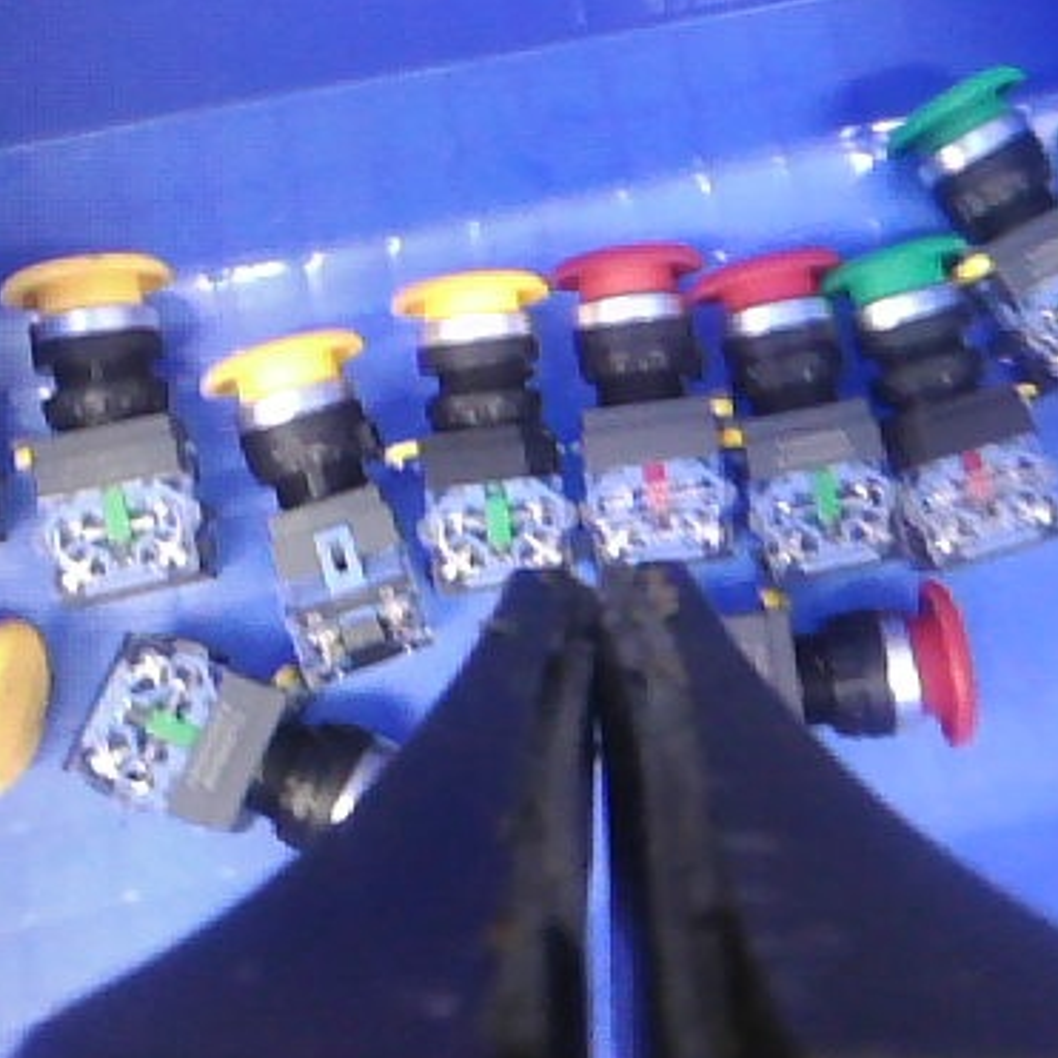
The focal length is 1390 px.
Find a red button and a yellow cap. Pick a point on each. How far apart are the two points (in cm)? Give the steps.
Red button: pixel (628, 269), depth ≈ 33.3 cm
Yellow cap: pixel (95, 278), depth ≈ 32.3 cm
Offset across the image ≈ 12.3 cm
Depth offset = 33.3 − 32.3 = 1.0 cm
Distance = √(offset across the image² + depth offset²) = √(12.3² + 1.0²) = 12.3 cm
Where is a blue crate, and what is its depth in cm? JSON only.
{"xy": [323, 12], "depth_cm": 34.2}
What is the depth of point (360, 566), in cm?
31.2
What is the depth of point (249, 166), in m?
0.37
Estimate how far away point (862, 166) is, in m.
0.37
